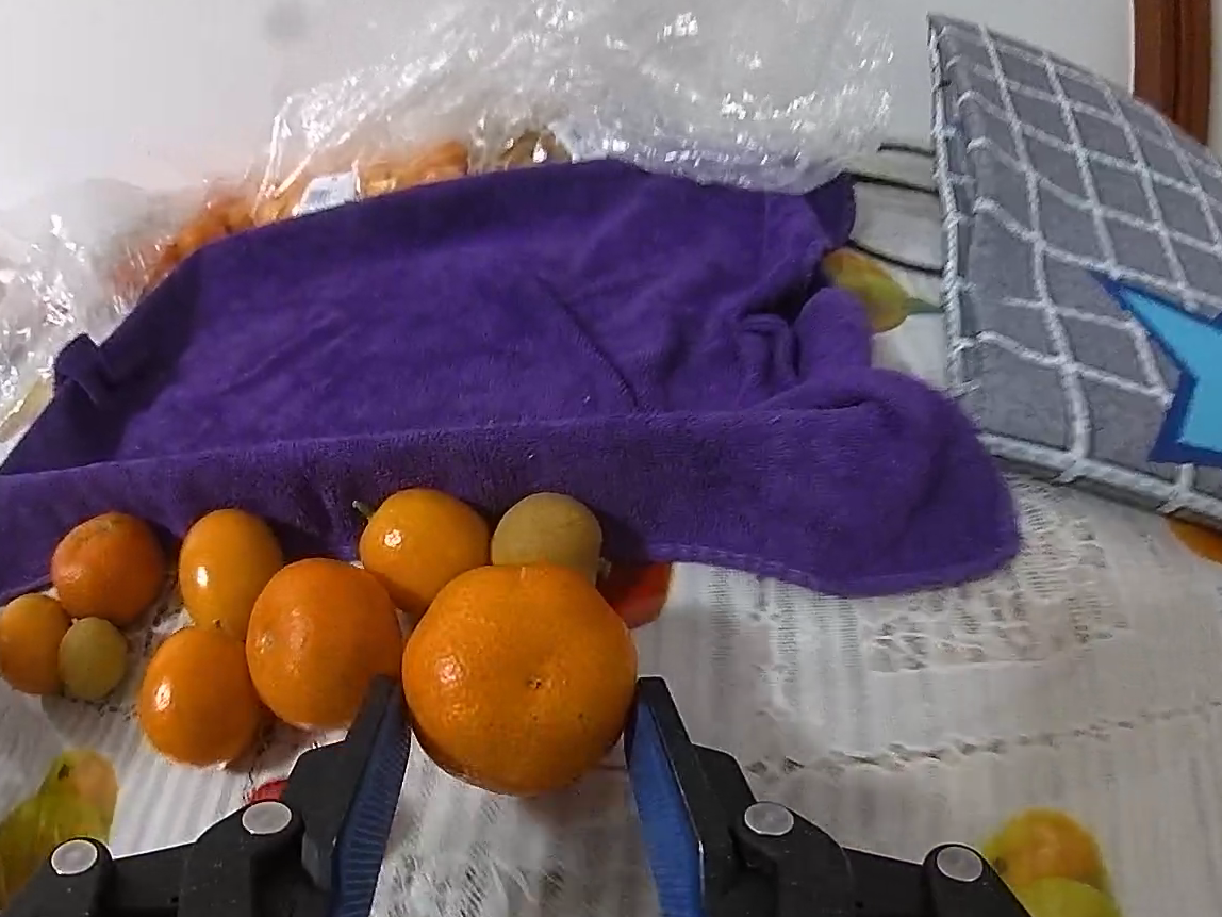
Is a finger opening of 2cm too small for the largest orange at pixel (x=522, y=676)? yes
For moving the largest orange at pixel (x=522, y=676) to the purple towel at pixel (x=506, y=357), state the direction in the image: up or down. up
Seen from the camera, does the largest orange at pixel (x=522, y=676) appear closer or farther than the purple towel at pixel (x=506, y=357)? closer
